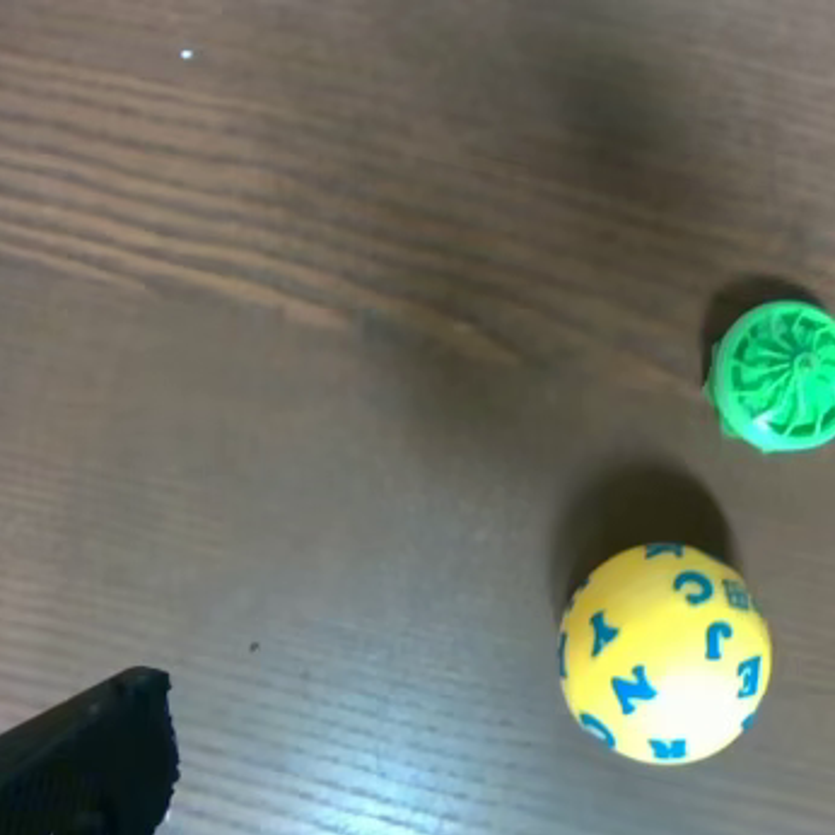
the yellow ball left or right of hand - Right.
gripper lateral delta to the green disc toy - Right 84 millimetres.
